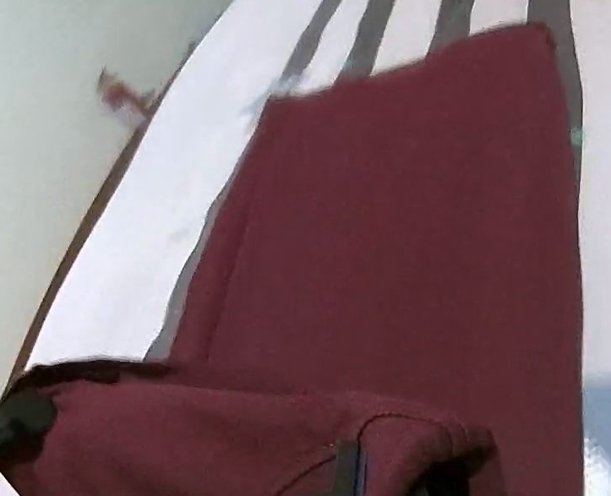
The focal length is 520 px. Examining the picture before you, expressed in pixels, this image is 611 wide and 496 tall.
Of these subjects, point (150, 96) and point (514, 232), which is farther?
point (150, 96)

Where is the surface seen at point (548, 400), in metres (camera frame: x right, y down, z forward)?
(0.114, 0.071, 0.219)

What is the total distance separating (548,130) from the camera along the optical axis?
31.5 centimetres

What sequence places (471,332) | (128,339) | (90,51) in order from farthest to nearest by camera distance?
(90,51) > (128,339) > (471,332)

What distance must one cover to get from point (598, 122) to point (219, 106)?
47.7cm

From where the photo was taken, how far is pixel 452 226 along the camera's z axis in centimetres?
31.3

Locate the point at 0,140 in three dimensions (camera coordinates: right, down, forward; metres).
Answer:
(-1.197, -0.446, 1.750)

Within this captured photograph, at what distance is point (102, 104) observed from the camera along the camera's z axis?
2102 mm

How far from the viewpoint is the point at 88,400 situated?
185mm

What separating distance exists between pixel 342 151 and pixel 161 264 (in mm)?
212

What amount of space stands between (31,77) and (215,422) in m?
2.168

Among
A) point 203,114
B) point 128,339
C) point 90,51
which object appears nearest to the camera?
point 128,339

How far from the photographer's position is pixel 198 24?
249.7 cm

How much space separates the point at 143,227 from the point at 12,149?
1.603m

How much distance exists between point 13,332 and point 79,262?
1.415 meters

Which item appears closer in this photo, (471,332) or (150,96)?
(471,332)

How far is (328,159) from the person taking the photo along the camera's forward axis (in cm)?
42.5

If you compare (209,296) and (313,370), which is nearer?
(313,370)

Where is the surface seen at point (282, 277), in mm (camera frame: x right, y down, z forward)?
(-16, 21, 371)

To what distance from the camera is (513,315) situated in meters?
0.256

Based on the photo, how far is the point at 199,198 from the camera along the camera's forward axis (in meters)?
0.534

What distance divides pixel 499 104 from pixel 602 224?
134 millimetres

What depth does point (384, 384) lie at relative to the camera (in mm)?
274
